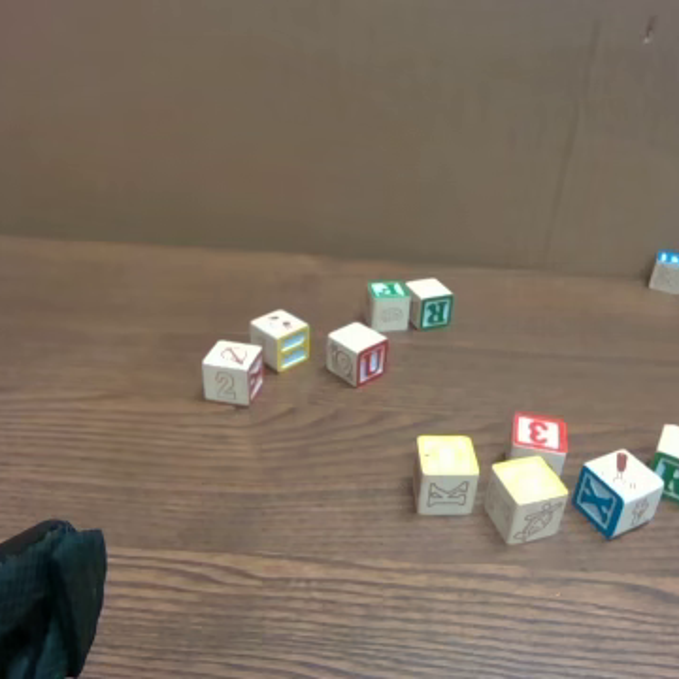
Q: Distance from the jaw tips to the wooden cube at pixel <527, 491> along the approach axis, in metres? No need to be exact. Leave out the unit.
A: 0.17
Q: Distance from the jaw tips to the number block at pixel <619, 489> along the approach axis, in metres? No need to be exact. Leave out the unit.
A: 0.18
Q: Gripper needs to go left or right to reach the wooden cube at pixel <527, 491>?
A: right
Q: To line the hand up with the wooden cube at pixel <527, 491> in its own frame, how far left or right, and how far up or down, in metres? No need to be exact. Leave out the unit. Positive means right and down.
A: (0.07, 0.13)
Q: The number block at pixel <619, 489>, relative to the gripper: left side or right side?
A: right
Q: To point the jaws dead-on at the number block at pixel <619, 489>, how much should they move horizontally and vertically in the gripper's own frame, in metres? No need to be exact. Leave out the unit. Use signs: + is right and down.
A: (0.12, 0.13)
